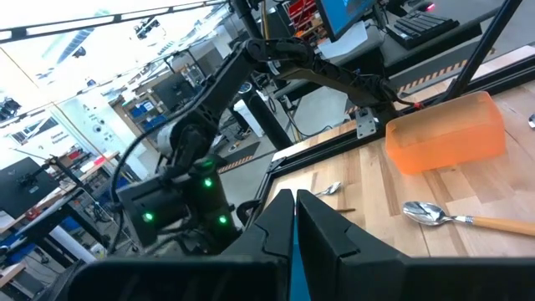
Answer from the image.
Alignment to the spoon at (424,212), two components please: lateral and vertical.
right by 22.9 cm, then down by 17.5 cm
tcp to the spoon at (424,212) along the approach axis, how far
26.6 cm
